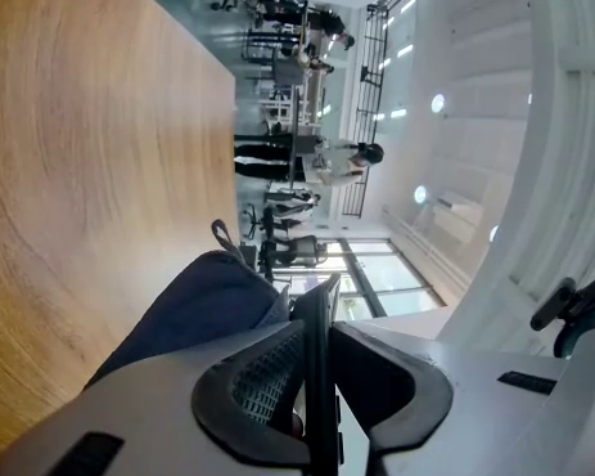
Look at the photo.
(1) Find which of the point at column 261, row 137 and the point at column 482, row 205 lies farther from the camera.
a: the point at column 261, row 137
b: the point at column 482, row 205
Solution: b
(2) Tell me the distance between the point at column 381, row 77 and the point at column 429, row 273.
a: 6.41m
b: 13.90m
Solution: a
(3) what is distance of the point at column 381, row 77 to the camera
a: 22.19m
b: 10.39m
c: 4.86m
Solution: c
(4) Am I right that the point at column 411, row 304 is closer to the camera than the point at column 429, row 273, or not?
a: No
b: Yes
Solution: b
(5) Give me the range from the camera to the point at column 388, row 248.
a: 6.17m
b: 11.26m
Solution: a
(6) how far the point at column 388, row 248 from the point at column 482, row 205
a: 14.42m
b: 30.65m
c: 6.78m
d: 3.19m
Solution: d
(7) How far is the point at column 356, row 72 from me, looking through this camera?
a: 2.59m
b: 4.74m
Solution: b
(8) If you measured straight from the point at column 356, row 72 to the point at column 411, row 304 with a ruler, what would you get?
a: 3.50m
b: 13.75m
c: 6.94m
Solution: c
